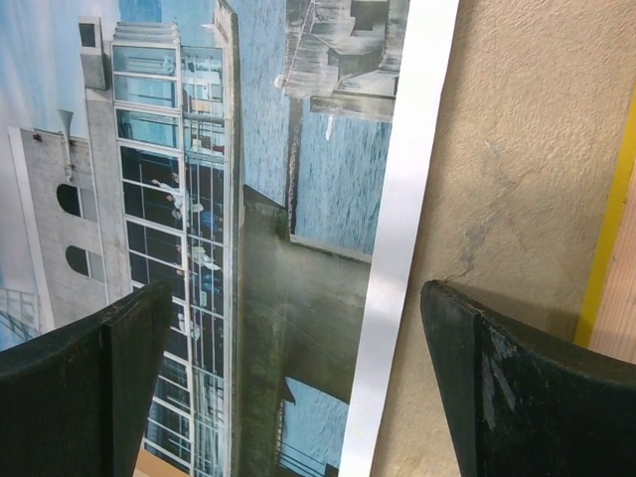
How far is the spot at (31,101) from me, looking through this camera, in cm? 21.1 cm
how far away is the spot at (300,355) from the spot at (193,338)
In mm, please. 60 mm
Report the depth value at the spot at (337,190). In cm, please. 15.4 cm
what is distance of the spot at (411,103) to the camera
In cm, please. 13.5 cm
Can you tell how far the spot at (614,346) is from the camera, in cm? 13.3 cm
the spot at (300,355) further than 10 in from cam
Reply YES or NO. NO
